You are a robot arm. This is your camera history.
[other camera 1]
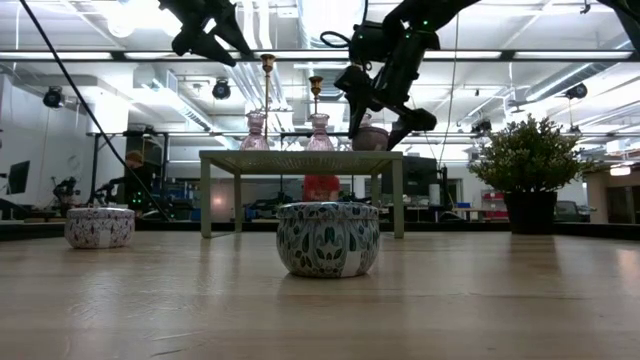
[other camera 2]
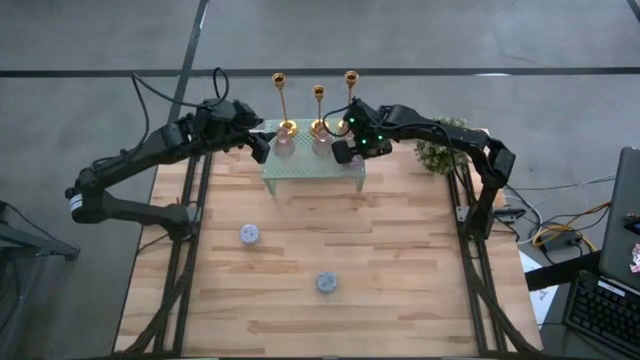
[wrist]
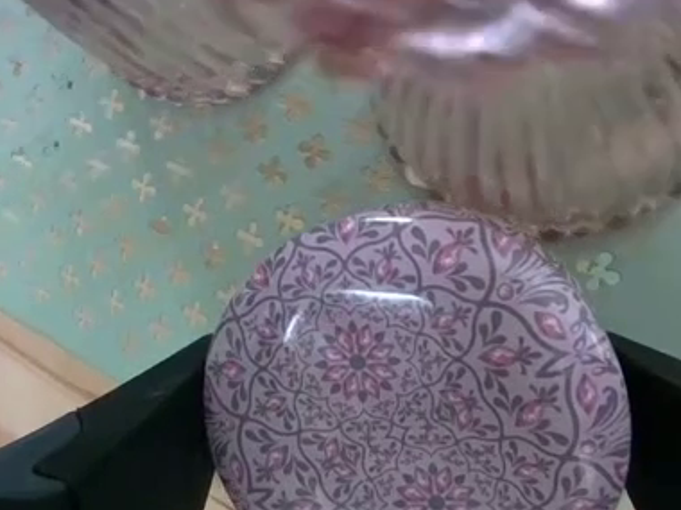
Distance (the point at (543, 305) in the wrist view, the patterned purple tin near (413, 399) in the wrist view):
2 centimetres
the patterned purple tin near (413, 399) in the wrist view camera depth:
8 centimetres
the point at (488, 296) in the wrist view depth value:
8 centimetres
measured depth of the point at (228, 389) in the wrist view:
9 centimetres
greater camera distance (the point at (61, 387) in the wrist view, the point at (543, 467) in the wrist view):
the point at (61, 387) in the wrist view
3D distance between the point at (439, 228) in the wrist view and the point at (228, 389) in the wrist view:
4 centimetres
